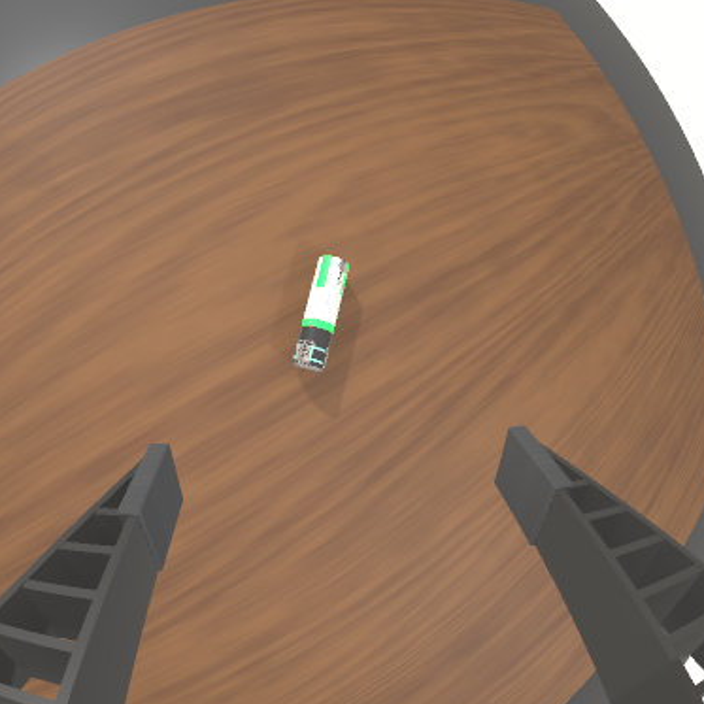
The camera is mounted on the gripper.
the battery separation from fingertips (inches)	6
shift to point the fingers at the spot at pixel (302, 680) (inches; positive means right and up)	[0, -9]
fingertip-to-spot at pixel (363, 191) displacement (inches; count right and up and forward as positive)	[1, 3, 8]
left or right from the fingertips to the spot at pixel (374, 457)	right
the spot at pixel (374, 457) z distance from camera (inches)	10
